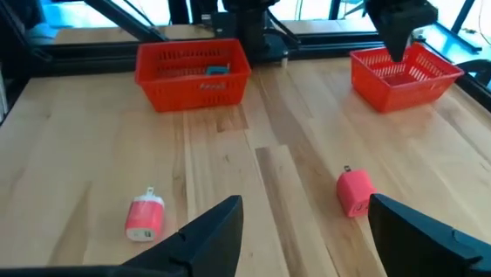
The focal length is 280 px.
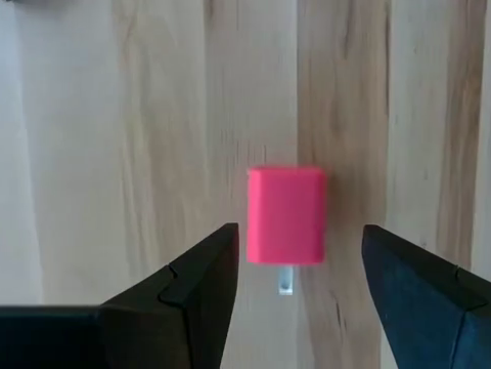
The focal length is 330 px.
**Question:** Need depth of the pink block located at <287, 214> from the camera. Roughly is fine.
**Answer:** roughly 13 centimeters

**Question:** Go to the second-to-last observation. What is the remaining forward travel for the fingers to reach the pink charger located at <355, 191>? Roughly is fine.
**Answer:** roughly 17 centimeters

